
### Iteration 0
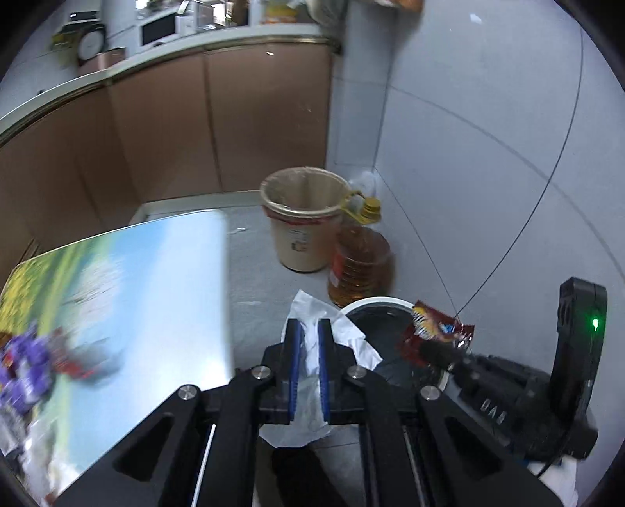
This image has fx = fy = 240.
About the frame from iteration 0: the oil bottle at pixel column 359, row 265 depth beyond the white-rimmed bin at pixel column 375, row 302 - 14 cm

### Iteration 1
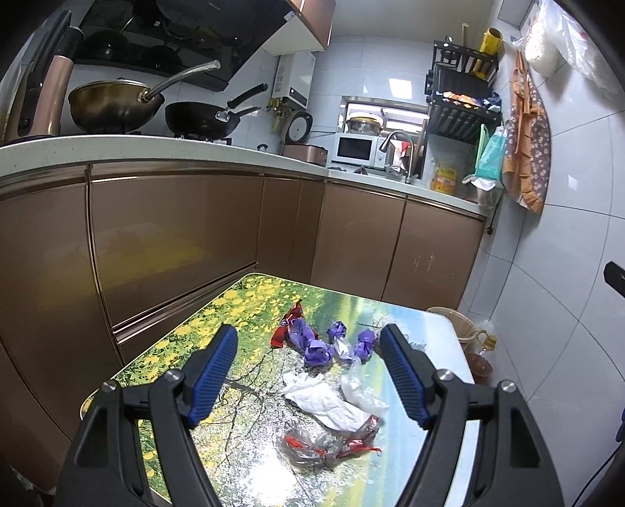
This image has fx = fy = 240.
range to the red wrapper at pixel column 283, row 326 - 42 cm
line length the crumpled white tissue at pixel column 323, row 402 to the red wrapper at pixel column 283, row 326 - 17 cm
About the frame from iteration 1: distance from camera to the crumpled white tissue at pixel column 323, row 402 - 28 cm
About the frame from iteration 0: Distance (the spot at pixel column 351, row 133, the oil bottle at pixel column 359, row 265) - 44 cm
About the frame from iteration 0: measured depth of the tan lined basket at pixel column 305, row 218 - 62 cm
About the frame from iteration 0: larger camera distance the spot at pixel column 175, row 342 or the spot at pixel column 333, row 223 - the spot at pixel column 333, row 223
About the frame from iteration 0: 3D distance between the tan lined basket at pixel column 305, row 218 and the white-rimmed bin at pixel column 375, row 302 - 29 cm
